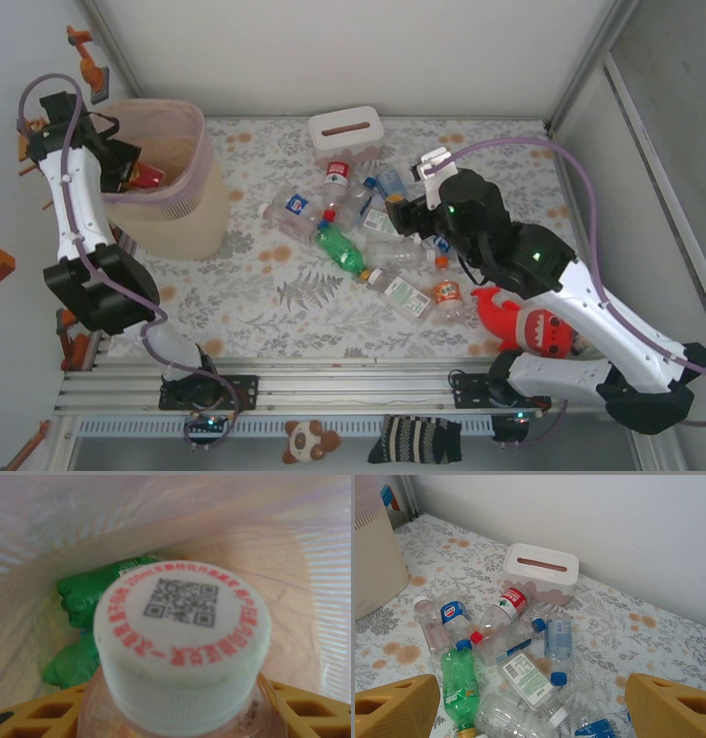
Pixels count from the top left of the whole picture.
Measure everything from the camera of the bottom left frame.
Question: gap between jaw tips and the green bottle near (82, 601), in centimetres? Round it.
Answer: Approx. 18 centimetres

